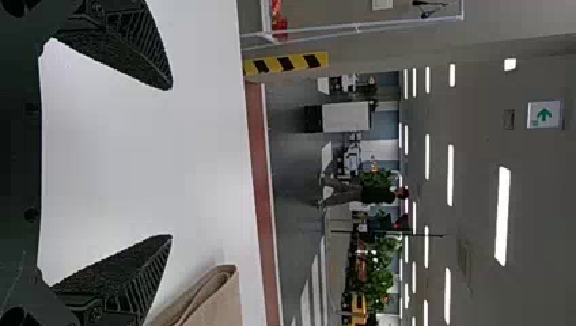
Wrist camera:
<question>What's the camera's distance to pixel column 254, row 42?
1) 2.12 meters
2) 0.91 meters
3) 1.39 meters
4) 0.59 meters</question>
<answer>1)</answer>
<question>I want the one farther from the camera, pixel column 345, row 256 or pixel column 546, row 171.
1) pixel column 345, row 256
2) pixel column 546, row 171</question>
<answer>1)</answer>
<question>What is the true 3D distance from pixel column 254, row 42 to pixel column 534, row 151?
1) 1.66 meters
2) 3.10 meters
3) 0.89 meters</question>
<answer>2)</answer>
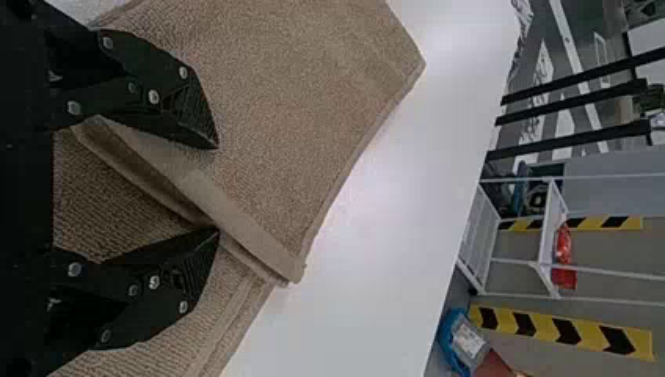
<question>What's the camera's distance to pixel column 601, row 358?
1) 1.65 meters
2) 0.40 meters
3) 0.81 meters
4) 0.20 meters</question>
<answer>1)</answer>
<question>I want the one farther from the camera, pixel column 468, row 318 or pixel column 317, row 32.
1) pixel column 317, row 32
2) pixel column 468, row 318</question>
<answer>2)</answer>
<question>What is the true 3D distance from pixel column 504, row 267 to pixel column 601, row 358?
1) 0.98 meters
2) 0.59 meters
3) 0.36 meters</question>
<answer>2)</answer>
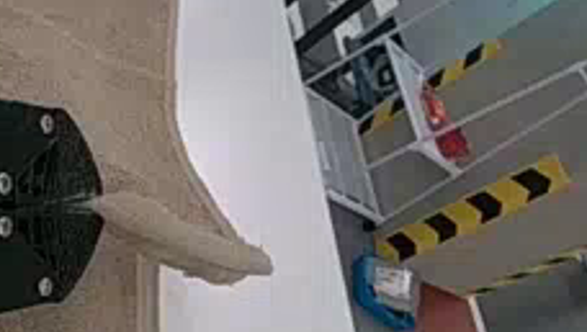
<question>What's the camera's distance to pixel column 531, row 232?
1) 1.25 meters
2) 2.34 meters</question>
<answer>2)</answer>
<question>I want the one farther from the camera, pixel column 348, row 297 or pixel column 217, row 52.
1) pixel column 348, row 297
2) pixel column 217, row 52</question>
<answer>1)</answer>
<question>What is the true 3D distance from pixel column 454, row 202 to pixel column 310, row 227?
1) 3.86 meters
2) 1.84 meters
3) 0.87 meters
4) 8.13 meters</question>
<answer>2)</answer>
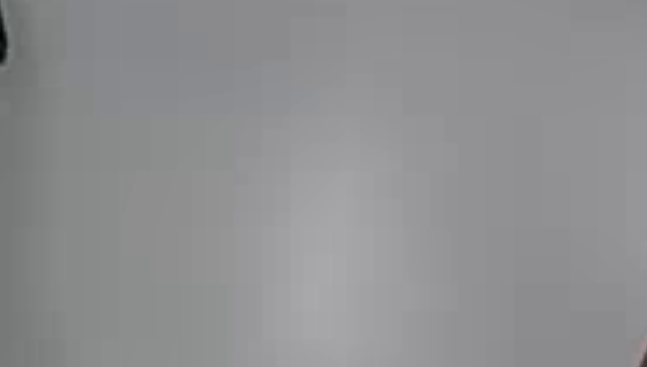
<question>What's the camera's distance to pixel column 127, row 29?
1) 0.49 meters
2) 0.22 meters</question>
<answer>2)</answer>
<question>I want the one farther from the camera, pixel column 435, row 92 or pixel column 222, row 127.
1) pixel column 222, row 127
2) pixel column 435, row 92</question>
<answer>2)</answer>
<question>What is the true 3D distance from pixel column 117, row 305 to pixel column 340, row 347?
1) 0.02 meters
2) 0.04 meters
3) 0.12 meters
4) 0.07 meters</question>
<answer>3)</answer>
